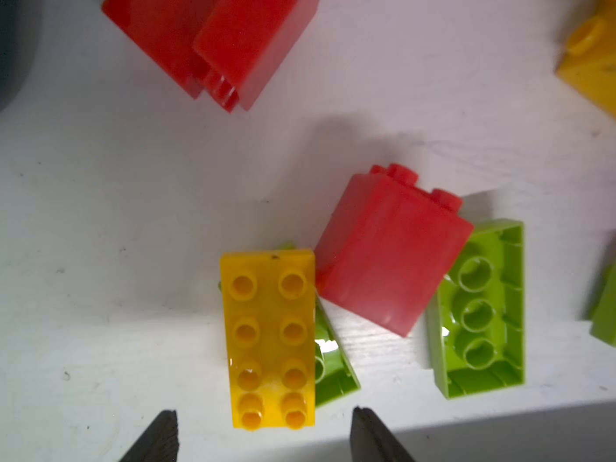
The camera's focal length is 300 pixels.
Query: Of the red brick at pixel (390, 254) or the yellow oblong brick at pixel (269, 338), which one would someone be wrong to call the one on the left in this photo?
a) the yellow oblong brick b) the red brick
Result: b
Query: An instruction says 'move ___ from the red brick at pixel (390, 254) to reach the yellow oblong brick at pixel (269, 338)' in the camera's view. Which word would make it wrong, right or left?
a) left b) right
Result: b
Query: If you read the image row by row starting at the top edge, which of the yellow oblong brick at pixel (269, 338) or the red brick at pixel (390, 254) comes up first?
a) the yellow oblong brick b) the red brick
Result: b
